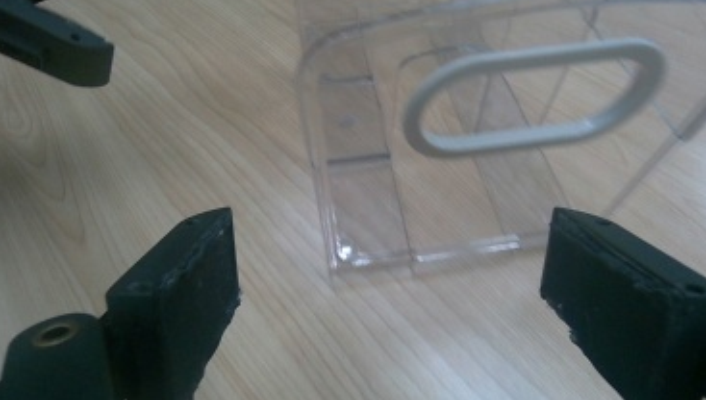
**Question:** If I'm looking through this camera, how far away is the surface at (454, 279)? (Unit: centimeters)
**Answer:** I'd say 22.1 centimeters.

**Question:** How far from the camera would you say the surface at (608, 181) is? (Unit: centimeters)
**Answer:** Looks like 25.1 centimeters.

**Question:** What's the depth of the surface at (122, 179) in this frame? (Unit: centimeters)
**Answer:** I'd say 27.3 centimeters.

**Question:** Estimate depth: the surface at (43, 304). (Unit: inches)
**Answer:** Looks like 8.9 inches.

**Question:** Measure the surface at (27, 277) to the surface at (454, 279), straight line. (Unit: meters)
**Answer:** Just about 0.240 meters.

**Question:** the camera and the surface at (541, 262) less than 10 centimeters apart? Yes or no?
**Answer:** No.

